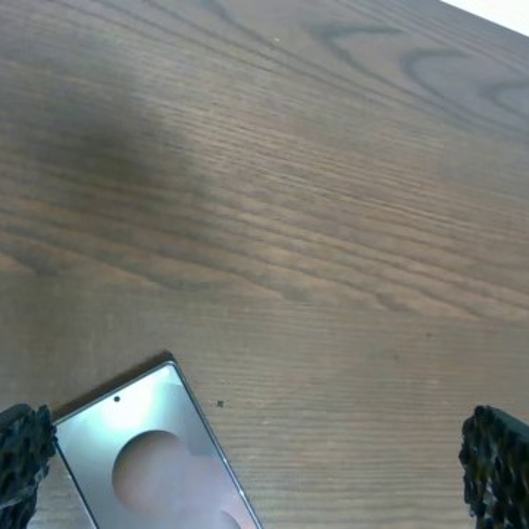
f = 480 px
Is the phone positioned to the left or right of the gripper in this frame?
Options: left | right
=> left
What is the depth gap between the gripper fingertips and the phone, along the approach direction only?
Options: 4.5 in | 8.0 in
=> 4.5 in
